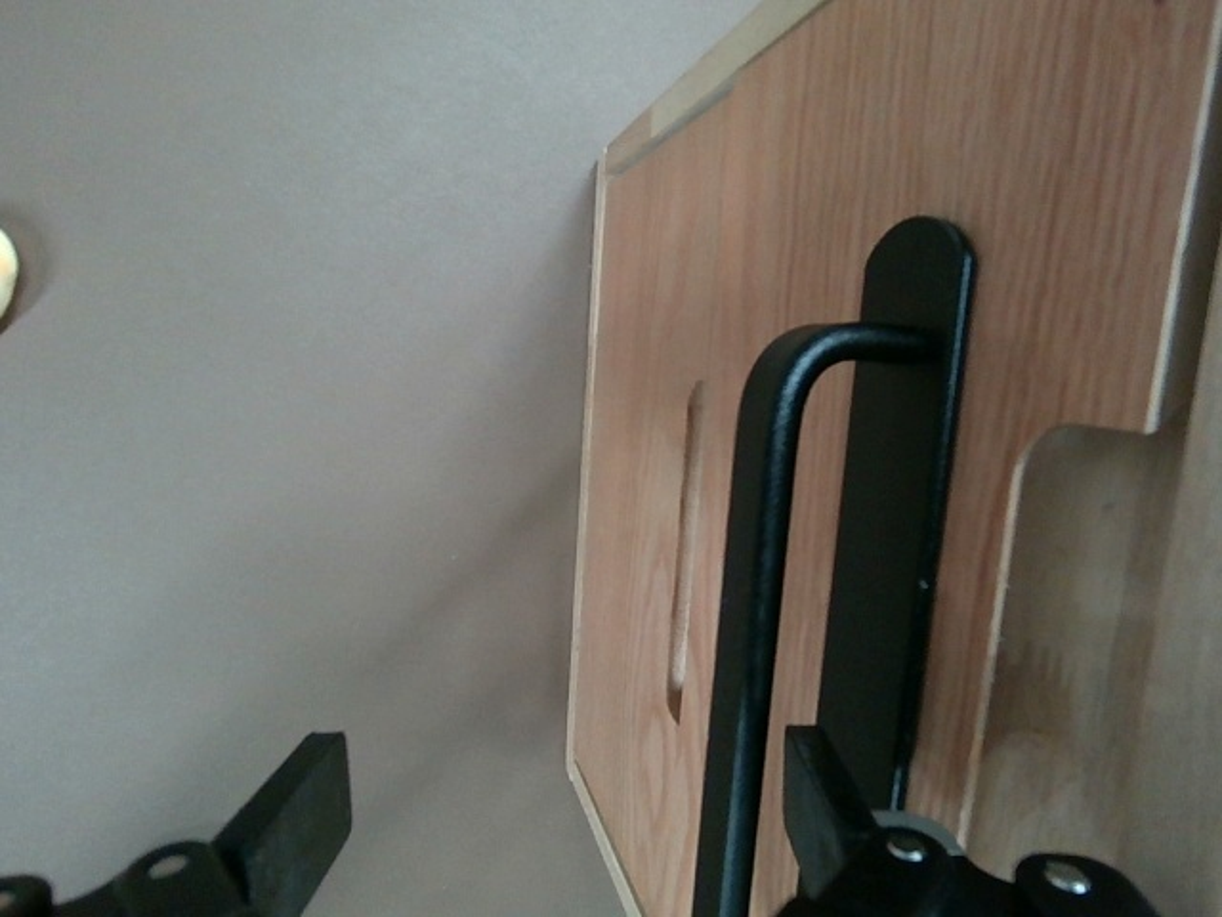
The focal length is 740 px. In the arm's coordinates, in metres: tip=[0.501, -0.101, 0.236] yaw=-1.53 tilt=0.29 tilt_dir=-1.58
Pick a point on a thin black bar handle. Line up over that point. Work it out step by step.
Thin black bar handle: pixel (783, 377)
Spot straight below the gripper: (464, 499)
Offset right in the picture ≈ 0.038 m
Offset up in the picture ≈ 0.073 m
Picture right, in the arm's axes = (cos(yaw), sin(yaw)) = (cos(-1.53), sin(-1.53)) = (0.041, -0.999)
Picture up, in the arm's axes = (-sin(yaw), cos(yaw)) = (0.999, 0.041)
Move = offset right × picture right + offset up × picture up = 0.038 × (0.041, -0.999) + 0.073 × (0.999, 0.041) = (0.074, -0.035) m
New position = tip + move = (0.501, -0.101) + (0.074, -0.035) = (0.575, -0.136) m
Length of the move = √(0.074² + (-0.035)²) = 0.082 m
Already lined up (within 0.02 m)? 0.082 ≥ 0.02, so no
